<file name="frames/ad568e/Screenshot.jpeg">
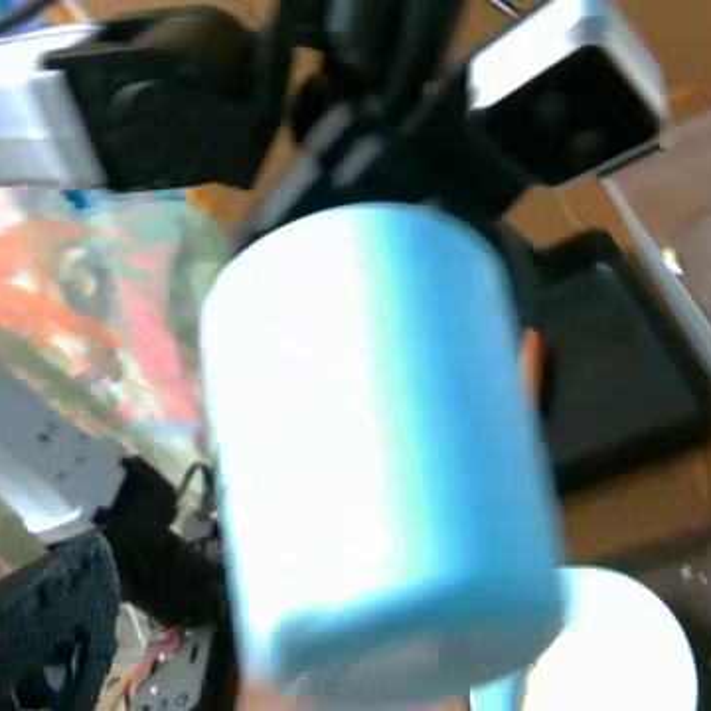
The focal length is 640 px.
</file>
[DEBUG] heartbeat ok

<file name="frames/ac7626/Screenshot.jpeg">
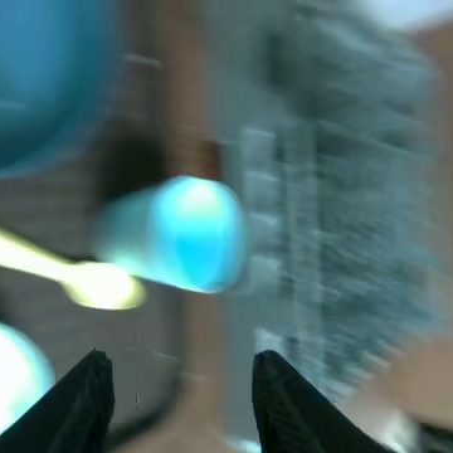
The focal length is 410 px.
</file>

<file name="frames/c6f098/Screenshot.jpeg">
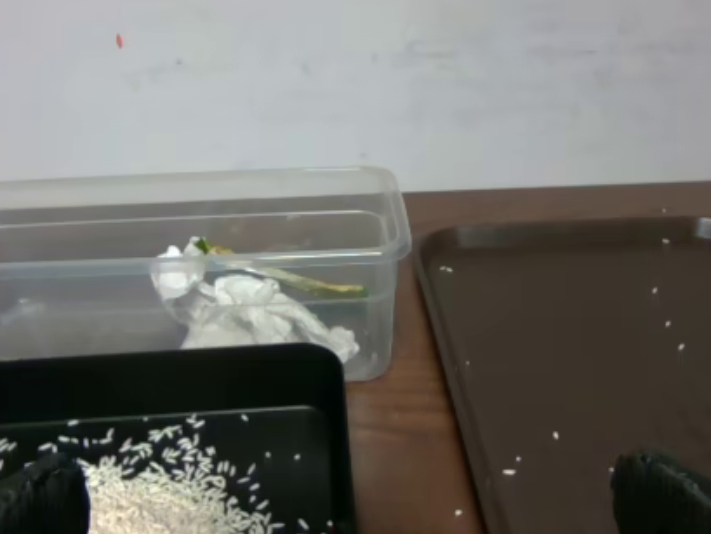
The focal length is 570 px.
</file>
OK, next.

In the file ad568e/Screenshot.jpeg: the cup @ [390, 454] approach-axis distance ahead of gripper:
0.8in
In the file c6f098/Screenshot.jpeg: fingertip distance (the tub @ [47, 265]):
10.2in
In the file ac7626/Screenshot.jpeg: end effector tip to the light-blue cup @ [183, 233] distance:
8.8in
